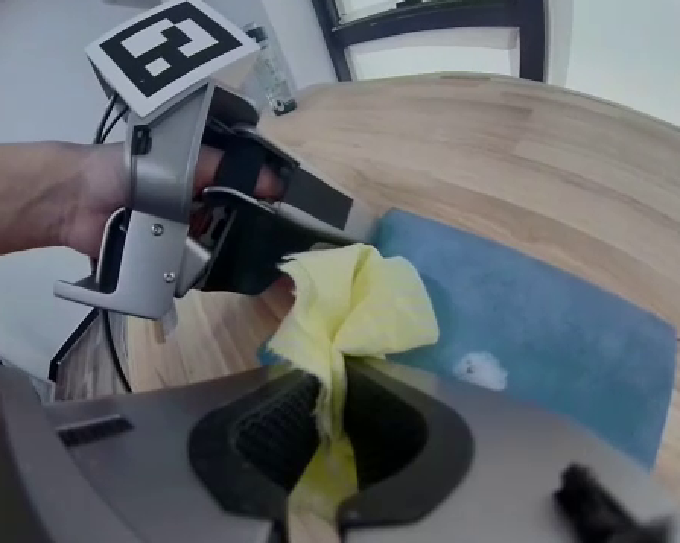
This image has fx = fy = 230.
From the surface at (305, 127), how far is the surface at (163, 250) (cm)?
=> 41.7 cm
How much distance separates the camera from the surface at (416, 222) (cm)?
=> 15.7 cm
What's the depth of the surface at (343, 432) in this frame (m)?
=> 0.105 m
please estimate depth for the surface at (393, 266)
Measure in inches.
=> 4.6 in
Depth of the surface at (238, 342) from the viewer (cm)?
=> 15.6 cm
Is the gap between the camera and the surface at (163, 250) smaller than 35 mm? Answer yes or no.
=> no
